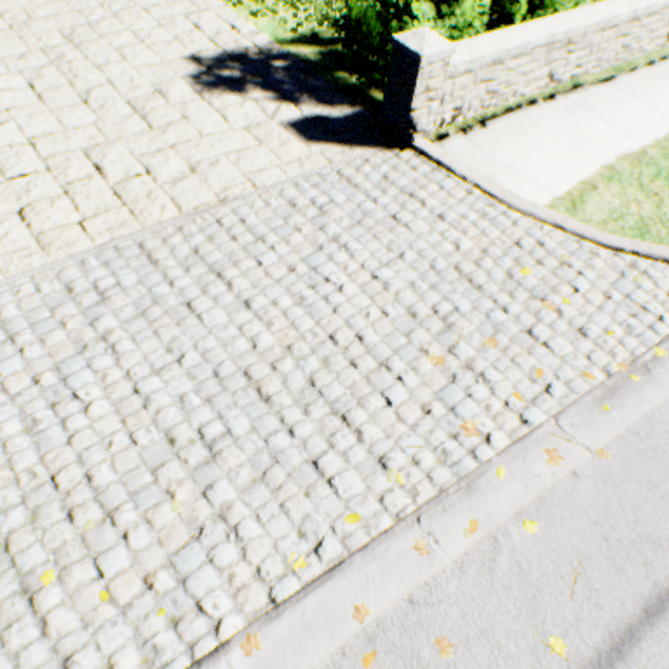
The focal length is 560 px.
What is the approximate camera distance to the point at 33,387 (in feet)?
12.1

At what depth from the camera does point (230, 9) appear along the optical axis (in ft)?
26.3

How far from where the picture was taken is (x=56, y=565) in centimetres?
292

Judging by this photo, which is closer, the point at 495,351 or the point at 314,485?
the point at 314,485

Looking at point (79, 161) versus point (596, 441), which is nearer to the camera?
point (596, 441)

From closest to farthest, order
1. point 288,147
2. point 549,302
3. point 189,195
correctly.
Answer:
point 549,302 < point 189,195 < point 288,147

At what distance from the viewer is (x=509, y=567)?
3.24m

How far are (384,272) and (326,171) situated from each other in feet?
5.09

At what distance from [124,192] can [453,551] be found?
13.8 ft

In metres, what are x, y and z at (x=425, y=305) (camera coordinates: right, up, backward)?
(0.73, 0.21, -4.59)

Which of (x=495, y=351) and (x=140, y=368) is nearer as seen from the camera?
(x=140, y=368)

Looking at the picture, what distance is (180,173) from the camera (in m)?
5.51

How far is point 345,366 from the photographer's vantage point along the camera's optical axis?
408 centimetres

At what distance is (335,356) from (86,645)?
2.41 meters

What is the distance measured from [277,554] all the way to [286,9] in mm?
7532

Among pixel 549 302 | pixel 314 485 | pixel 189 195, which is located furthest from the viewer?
pixel 189 195

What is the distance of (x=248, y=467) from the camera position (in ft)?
11.4

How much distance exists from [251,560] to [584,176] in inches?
201

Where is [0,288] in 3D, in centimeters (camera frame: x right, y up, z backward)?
(-259, 34, -431)

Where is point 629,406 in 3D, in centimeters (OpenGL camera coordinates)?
(217, -55, -415)

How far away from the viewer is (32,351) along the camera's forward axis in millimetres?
3912

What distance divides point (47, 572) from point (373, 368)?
245 cm

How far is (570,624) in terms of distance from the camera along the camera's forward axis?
306 cm
